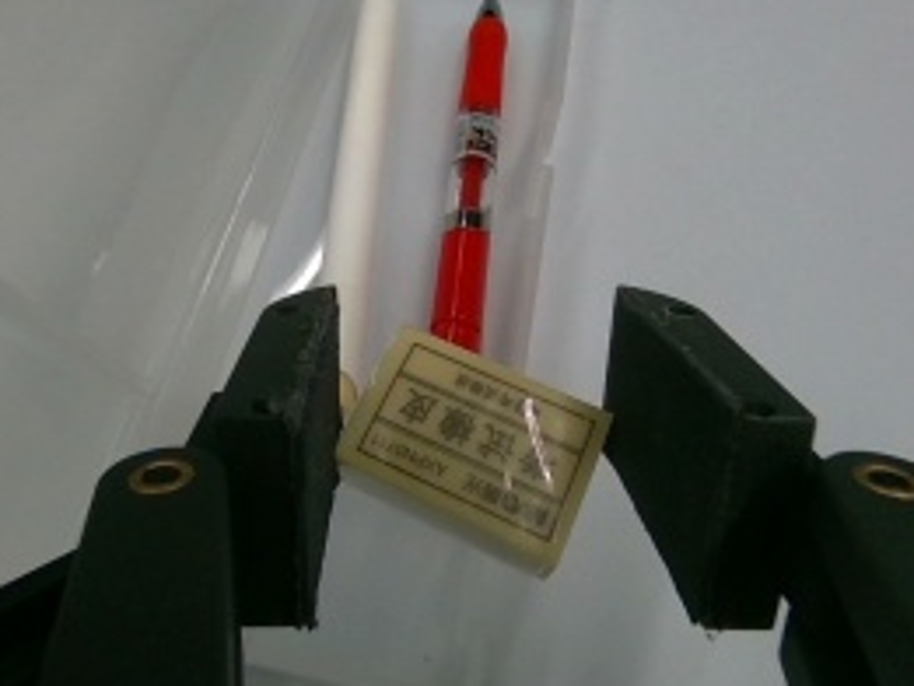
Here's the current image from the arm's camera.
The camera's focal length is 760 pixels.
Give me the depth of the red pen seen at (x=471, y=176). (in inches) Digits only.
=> 7.5
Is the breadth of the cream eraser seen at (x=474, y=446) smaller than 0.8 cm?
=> No.
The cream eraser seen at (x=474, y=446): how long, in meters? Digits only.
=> 0.030
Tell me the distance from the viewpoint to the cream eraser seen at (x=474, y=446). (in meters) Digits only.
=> 0.095
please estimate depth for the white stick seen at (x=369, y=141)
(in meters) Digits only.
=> 0.202
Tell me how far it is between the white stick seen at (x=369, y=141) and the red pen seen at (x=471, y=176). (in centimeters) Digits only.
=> 3.1
